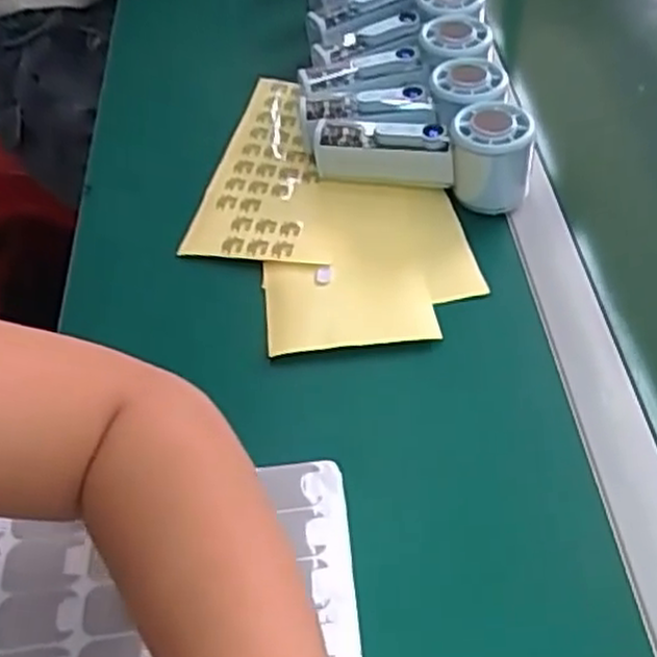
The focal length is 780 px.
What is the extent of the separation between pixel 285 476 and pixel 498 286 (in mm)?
201

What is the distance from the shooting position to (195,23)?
2.532 feet

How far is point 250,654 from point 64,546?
6.50 inches

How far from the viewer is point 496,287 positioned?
1.663 ft

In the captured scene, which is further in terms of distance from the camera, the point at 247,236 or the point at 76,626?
the point at 247,236

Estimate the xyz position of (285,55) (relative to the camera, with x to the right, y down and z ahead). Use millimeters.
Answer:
(-34, -247, 739)

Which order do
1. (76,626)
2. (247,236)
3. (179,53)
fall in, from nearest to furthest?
(76,626) → (247,236) → (179,53)

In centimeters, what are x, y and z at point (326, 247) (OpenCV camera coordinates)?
(0.2, -5.4, 53.8)

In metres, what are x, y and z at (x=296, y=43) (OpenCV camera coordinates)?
(-0.024, -0.257, 0.734)

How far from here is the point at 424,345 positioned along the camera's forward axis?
0.472 metres

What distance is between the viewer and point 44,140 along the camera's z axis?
0.989m

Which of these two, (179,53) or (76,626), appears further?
(179,53)

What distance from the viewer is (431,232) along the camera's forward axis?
53.8 cm

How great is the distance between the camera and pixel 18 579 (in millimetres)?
371

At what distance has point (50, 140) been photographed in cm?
98.4

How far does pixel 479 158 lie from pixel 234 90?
26.9 cm

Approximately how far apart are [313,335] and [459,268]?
0.111 meters

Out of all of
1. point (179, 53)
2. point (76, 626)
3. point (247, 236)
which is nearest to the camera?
point (76, 626)

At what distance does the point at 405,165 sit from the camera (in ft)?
1.840

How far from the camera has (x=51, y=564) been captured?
375 millimetres

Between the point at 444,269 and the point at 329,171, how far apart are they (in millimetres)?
121

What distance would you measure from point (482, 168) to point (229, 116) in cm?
24.6
